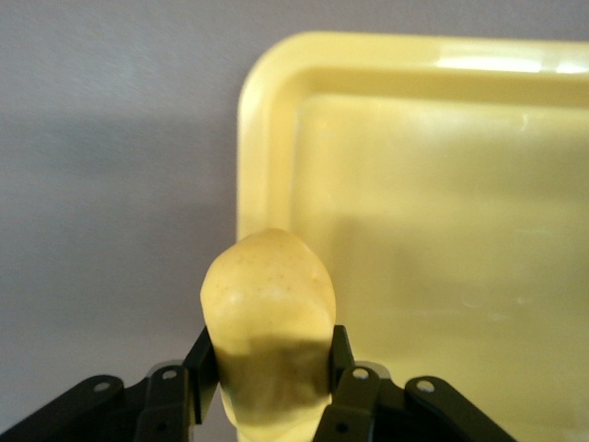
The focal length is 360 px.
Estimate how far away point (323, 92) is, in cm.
19.5
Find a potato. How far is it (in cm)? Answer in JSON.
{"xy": [268, 322], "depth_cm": 12.4}
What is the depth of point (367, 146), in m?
0.201
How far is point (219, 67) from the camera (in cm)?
19.8
